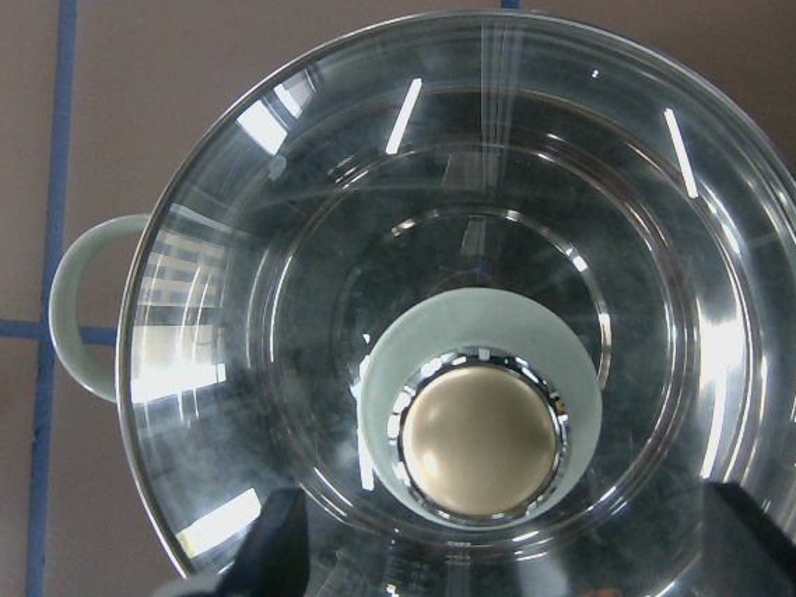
[request] How would you describe where the knob is, relative to the fingers, on all three gripper axes? A rough figure will do. Say it as you would aloud.
[reply] Five millimetres left, eighteen millimetres up, ten millimetres back
